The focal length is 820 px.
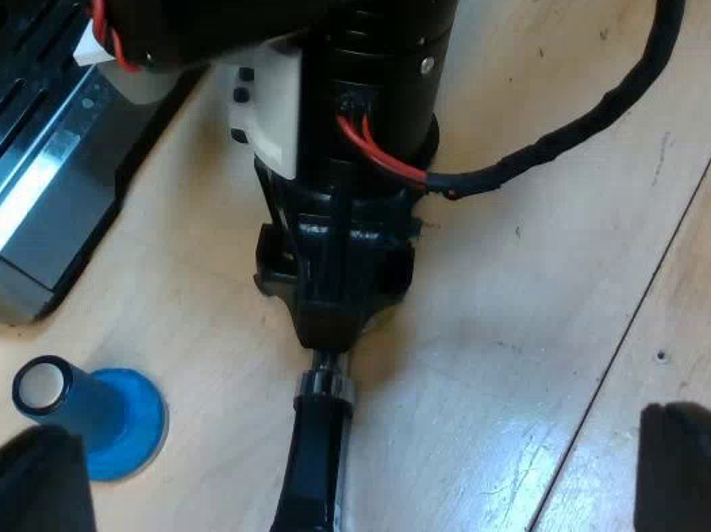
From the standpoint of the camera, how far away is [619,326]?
0.358 meters

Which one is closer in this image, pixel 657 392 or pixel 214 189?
pixel 657 392

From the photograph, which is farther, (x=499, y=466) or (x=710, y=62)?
(x=710, y=62)

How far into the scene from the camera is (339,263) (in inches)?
10.12

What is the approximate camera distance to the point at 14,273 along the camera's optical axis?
0.368 meters

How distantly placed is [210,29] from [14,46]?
10.07 inches

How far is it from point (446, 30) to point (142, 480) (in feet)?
0.762

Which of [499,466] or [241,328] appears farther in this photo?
[241,328]

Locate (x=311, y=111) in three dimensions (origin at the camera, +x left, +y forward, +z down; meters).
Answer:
(0.014, 0.254, -0.048)

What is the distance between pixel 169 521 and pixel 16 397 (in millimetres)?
87

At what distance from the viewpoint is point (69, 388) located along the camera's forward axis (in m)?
0.307

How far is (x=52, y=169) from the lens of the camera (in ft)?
1.227

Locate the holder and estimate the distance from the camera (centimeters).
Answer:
[310,489], 32.2 centimeters

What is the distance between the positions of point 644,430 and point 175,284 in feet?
1.014

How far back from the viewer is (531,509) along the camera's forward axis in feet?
1.085

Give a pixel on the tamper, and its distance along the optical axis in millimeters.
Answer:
(100, 415), 330 millimeters

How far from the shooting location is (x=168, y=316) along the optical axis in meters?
0.391

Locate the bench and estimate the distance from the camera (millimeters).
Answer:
(546, 286), 370 millimeters

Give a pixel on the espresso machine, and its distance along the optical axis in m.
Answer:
(26, 253), 0.370 m

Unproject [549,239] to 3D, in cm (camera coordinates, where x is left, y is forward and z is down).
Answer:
(-8.9, 38.0, -1.2)

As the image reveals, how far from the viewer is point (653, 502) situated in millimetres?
114
